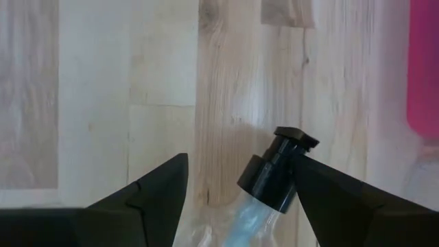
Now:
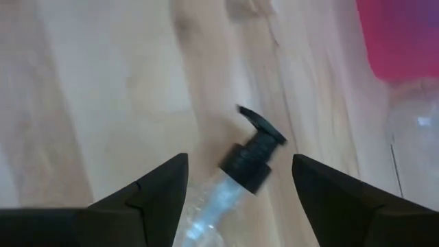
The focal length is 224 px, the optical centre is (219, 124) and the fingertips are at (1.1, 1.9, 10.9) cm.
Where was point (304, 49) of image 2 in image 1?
[337, 75]
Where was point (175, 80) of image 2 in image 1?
[184, 72]
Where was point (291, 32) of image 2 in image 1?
[327, 53]
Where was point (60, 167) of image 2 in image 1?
[32, 134]
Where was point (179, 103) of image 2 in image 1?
[183, 99]
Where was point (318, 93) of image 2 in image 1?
[339, 128]
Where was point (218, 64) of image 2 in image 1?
[236, 66]
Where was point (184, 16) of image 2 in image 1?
[212, 3]
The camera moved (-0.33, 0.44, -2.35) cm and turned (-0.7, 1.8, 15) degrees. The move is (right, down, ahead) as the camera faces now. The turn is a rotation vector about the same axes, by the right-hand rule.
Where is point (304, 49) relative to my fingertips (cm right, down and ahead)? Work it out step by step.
Match in image 1: (337, 75)
Lens distortion: small
Corrected for the turn = (337, 75) rotated by (0.7, -1.8, -15) degrees = (312, 45)
Parallax in x = 312 - 304 = 8 px, too small to triangulate
Estimated depth ≈ 20.0 cm
Right of the camera ≈ 7.7 cm
Down from the camera ≈ -6.8 cm
Offset = (right, down, depth) - fingertips = (7.7, -6.8, 20.0) - (1.1, 1.9, 10.9) = (6.6, -8.7, 9.1) cm
If I closed now, would that point be between the fingertips? no
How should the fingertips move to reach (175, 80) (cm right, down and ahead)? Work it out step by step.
Match in image 1: (184, 72)
Lens distortion: small
Corrected for the turn = (184, 72) rotated by (0.7, -1.8, -15) degrees = (164, 81)
Parallax in x = 164 - 175 = -11 px
Pixels from centre = 164 - 219 = -55 px
Depth = (focal length × move right - pixels from centre × move ahead) / parallax = (224 × (-0.33) - (-55) × (-2.35)) / (-11) = (-73.92 - 129.25) / (-11) = -203.17 / (-11) = 18.5 cm
Right of the camera = (x - centre x) × depth / focal length = (175 - 219) × 18.5 / 224 = -3.6 cm
Down from the camera = (y - centre y) × depth / focal length = (80 - 124) × 18.5 / 224 = -3.6 cm
Offset = (right, down, depth) - fingertips = (-3.6, -3.6, 18.5) - (1.1, 1.9, 10.9) = (-4.7, -5.5, 7.6) cm
If I closed now, would that point be between the fingertips? no
